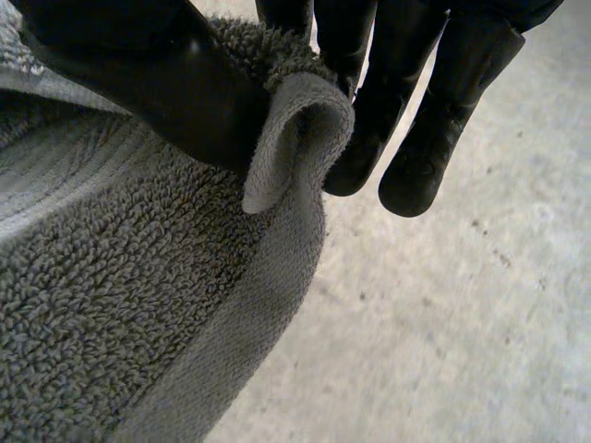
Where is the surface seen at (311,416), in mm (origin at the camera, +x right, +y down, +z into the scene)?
(28, 283, 516)

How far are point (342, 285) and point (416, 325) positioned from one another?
0.133 meters

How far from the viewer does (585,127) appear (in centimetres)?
81.9

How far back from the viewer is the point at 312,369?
542 mm

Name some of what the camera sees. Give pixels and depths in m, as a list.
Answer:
- speckled grey floor (462, 323): 0.592 m

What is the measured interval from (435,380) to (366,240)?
0.243 meters

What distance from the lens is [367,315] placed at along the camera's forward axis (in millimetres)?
583

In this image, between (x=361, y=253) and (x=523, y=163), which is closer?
(x=361, y=253)

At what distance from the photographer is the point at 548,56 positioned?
2.938 ft

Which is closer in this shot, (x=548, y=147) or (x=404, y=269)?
(x=404, y=269)

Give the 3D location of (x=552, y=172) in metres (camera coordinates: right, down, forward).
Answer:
(0.543, -0.097, 0.751)

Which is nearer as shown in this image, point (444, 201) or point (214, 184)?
point (214, 184)

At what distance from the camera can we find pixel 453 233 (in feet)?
2.157

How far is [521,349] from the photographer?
585 mm

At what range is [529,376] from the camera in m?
0.569

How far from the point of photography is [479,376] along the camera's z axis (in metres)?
0.561

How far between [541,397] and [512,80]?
681 mm

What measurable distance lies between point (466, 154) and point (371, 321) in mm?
405
